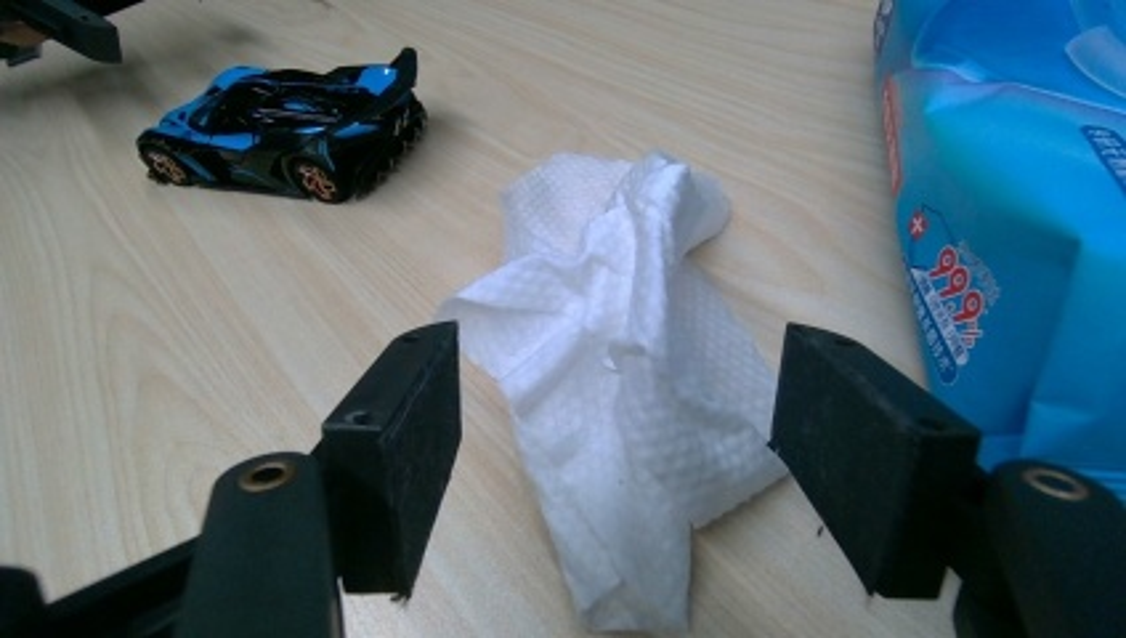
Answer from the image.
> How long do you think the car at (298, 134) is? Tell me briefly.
Approximately 0.132 m.
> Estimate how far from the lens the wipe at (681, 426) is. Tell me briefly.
Around 0.122 m.
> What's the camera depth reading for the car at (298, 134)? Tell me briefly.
Close to 0.229 m.
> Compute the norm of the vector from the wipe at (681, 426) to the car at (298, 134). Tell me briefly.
Somewhere around 0.194 m.
